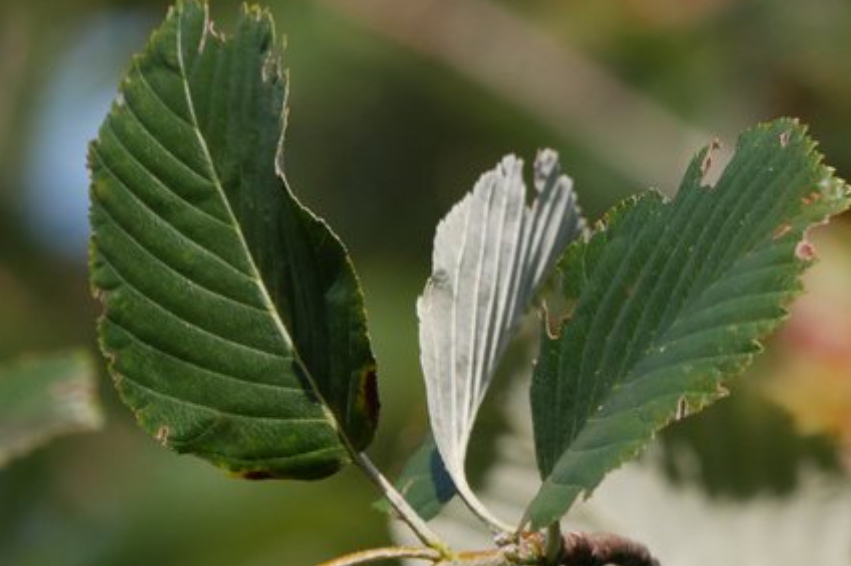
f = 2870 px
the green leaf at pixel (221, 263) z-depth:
41.6 centimetres
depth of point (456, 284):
41.6 centimetres
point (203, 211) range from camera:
41.7 centimetres
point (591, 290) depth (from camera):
40.5 centimetres
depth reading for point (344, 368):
41.2 centimetres
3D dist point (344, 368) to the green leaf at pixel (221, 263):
2.4 centimetres
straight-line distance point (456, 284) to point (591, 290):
2.2 centimetres
